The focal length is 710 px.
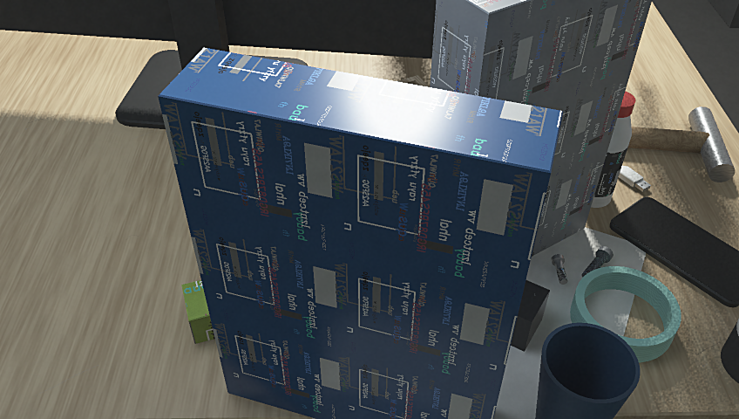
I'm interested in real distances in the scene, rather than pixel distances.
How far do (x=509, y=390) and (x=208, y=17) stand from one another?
0.525m

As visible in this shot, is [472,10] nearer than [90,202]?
Yes

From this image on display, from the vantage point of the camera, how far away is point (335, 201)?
0.402 metres

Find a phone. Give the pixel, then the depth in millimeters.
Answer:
(681,248), 709 millimeters

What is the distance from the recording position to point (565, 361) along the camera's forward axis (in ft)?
1.808

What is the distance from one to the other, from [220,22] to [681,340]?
594 millimetres

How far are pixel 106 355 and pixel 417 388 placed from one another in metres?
0.291

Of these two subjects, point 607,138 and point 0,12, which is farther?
point 0,12

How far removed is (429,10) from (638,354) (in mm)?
431

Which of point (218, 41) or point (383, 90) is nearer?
point (383, 90)

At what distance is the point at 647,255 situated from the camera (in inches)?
28.07

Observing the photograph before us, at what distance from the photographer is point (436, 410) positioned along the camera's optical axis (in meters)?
0.513

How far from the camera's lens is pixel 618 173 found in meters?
0.739

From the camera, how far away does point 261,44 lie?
0.857 m

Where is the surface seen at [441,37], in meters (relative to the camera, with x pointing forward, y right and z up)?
(0.524, 0.053, 0.127)

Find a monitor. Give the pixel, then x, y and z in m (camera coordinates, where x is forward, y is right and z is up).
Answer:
[226,29], at (0.846, -0.171, 0.215)

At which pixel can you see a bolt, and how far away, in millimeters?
(559, 268), 685 millimeters

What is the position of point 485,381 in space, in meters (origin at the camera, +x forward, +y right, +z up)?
(0.471, 0.077, -0.114)

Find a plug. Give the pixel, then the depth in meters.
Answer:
(633, 178), 0.786 meters

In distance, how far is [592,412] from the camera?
49.1 centimetres

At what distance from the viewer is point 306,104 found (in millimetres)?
384
